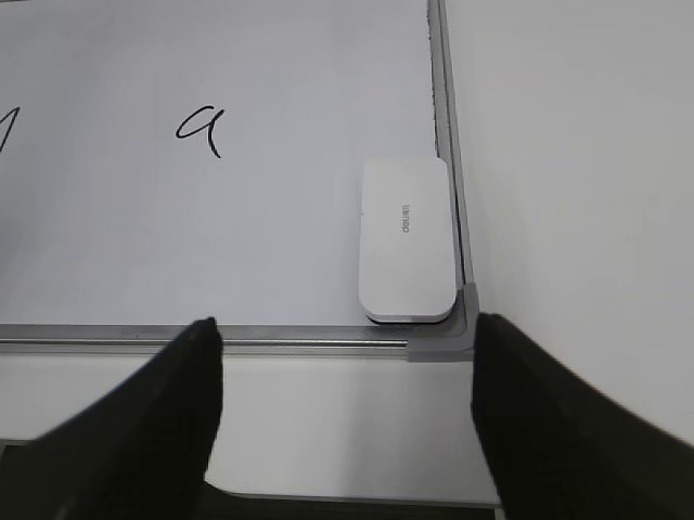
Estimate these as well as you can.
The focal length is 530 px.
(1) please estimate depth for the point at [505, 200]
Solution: 0.395 m, roughly.
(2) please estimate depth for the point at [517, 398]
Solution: 0.092 m, roughly.
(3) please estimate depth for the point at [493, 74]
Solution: 0.474 m, roughly.
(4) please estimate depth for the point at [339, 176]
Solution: 0.423 m, roughly.
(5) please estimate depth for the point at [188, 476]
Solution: 0.098 m, roughly.
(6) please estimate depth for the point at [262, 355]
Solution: 0.347 m, roughly.
